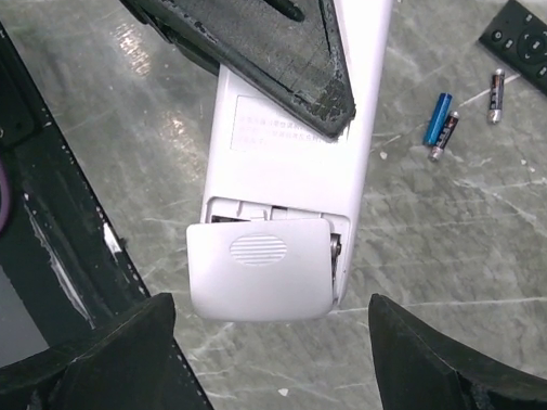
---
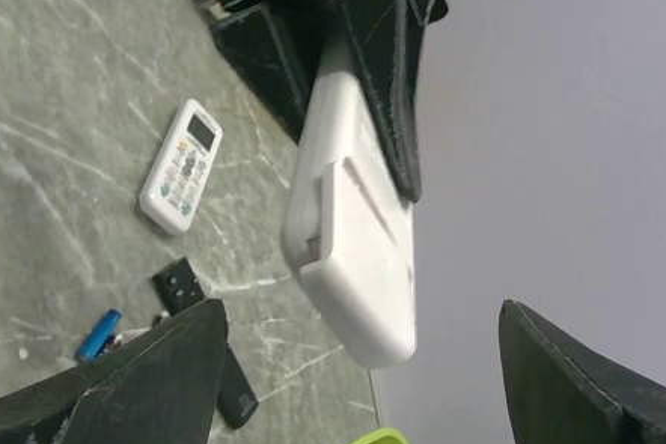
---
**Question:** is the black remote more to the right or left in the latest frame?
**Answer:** left

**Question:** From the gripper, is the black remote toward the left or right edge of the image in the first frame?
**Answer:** right

